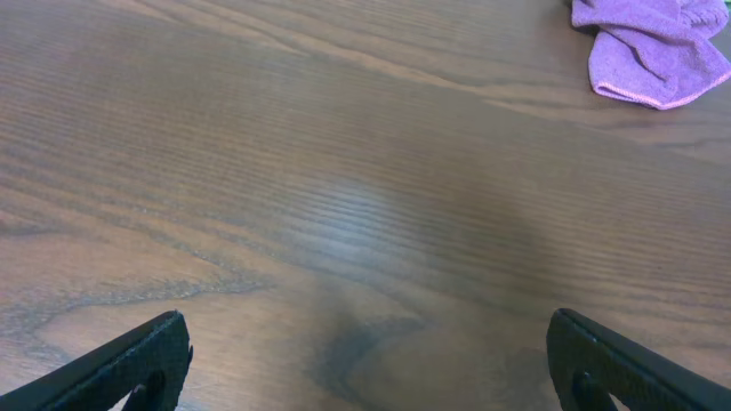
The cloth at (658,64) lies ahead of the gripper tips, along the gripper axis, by 27.1 cm.
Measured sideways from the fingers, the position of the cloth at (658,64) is 25.6 cm right.
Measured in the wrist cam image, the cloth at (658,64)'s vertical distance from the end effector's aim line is 4.9 cm up.
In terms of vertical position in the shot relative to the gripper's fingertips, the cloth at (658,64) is further up.
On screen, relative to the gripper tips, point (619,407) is lower.
